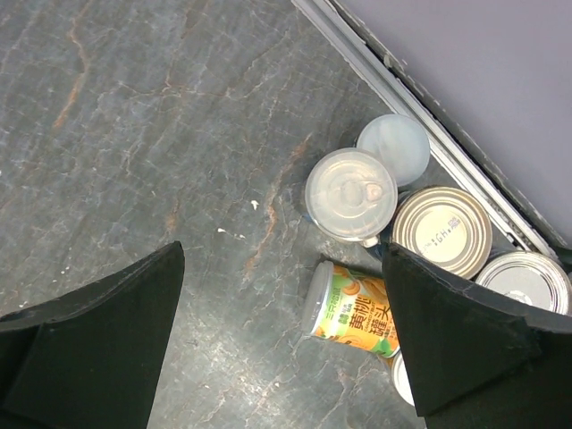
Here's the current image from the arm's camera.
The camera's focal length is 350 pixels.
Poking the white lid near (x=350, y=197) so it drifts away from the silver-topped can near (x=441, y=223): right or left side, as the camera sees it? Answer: right
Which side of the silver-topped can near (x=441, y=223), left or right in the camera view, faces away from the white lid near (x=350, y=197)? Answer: right
